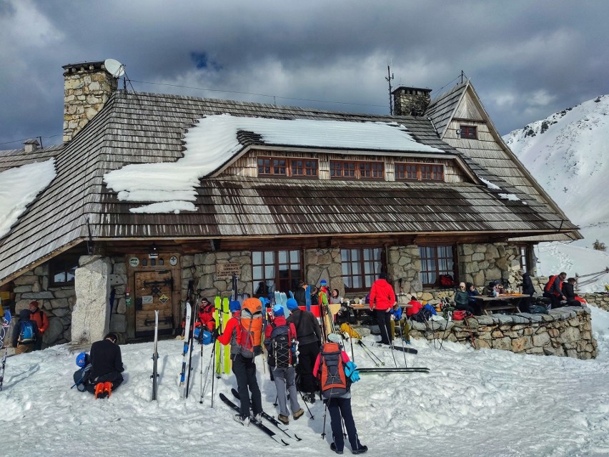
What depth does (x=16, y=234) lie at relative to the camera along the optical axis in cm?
1138

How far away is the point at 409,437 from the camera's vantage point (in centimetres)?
615

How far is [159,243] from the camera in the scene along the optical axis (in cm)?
1105

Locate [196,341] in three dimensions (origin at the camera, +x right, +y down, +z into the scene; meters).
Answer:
(-2.27, 2.37, 9.30)

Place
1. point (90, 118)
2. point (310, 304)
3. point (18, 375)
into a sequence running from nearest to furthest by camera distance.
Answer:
point (18, 375), point (310, 304), point (90, 118)

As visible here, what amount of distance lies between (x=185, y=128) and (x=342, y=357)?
36.1 ft

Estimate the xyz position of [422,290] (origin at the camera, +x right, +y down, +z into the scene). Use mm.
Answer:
(3503, 1831, 13211)

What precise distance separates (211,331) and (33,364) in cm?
322

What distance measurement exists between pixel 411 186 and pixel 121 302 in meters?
9.35

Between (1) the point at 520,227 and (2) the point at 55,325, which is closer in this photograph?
(2) the point at 55,325

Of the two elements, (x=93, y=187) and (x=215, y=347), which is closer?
(x=215, y=347)

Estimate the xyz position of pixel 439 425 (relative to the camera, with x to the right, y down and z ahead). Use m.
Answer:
(2.01, 2.94, 6.63)

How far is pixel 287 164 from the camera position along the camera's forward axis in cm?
1348

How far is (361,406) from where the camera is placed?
6.90 m

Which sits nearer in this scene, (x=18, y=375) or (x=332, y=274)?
(x=18, y=375)

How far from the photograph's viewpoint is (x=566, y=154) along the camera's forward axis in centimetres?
7931

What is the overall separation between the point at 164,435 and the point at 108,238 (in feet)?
15.6

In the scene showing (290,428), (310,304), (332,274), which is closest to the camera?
(290,428)

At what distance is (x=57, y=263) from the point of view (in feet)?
36.1

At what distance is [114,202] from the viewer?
10.2 metres

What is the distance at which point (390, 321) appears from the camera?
10344 mm

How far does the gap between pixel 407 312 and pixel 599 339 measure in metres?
7.93

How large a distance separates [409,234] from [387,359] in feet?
15.6
